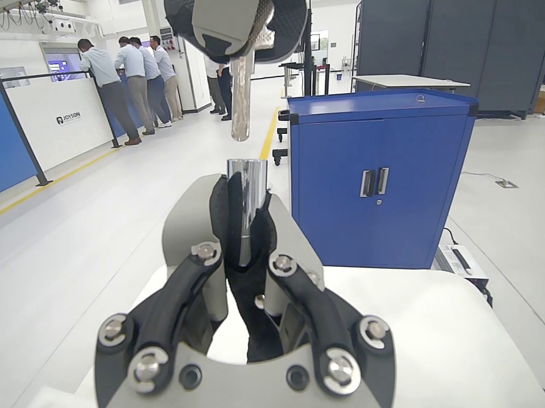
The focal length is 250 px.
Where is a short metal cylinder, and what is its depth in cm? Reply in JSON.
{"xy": [249, 170], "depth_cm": 11.4}
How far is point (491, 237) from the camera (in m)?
1.38
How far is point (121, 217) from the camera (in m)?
2.02
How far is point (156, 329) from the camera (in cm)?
6.7
